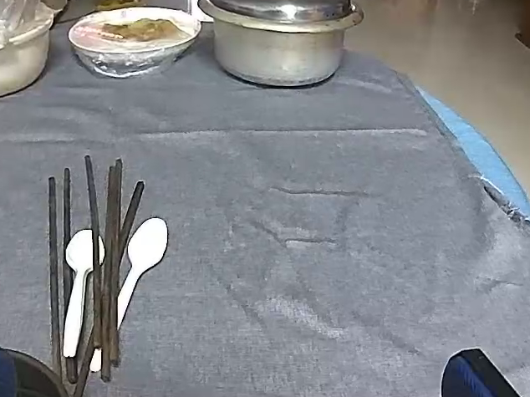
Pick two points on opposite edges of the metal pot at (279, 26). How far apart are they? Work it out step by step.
Real size ≈ 19.1 cm
Edge pixels: (215, 54), (352, 3)
Apparent size = √((352 − 215)² + (54 − 3)²) = 146 px
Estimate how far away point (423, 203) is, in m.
0.477
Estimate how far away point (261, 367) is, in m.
0.330
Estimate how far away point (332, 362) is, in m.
0.333
